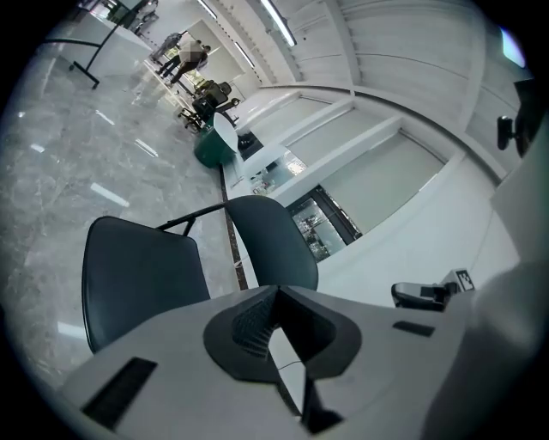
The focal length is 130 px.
Comparing the spot at pixel x=391, y=219 and the spot at pixel x=176, y=164, the smaller distance from the camera belongs to the spot at pixel x=391, y=219.
The spot at pixel x=202, y=166 is at a depth of 70.2 inches.
Straight-line distance, the spot at pixel x=176, y=164 to the spot at pixel x=202, y=166: 23.7 inches.
The distance between the camera and the spot at pixel x=322, y=276 comes out to 33.3 inches.
Ranking the spot at pixel x=342, y=217 and the spot at pixel x=297, y=280 by depth, the farther comes out as the spot at pixel x=342, y=217.
Along the camera's viewing axis, the spot at pixel x=392, y=216 is 29.7 inches out.
The distance separating the spot at pixel x=297, y=280 and the spot at pixel x=391, y=219 is roughly 34.8 inches.
